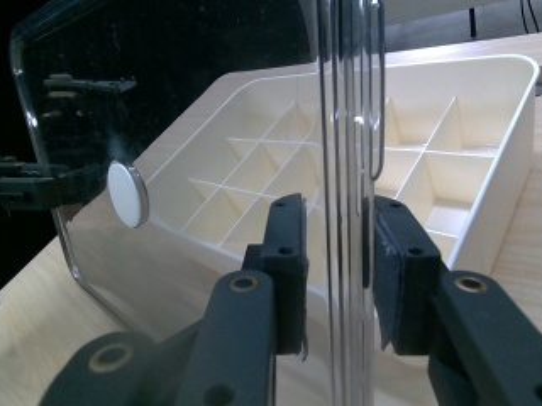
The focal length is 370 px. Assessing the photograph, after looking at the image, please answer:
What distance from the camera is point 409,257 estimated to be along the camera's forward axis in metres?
0.072

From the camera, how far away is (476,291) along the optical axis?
67 millimetres

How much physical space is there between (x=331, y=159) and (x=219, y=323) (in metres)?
0.041

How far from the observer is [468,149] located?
0.932 feet

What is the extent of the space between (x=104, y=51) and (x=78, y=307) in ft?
0.992

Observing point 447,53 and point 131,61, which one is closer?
point 131,61

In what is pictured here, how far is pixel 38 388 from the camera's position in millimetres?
360

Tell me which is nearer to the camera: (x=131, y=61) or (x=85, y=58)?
(x=131, y=61)

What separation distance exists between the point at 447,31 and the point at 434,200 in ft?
5.609

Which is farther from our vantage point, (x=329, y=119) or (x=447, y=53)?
(x=447, y=53)

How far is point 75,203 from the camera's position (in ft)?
1.027

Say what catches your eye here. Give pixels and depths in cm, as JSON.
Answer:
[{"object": "tray", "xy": [505, 193], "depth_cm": 20.0}]

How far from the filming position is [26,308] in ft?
1.573

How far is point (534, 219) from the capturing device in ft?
0.731

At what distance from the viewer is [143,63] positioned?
205mm

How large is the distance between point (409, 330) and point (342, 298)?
0.059 feet

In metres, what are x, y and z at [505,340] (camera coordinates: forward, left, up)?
(0.054, -0.036, -0.021)

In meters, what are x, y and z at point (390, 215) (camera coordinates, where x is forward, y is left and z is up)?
(0.092, -0.031, -0.003)
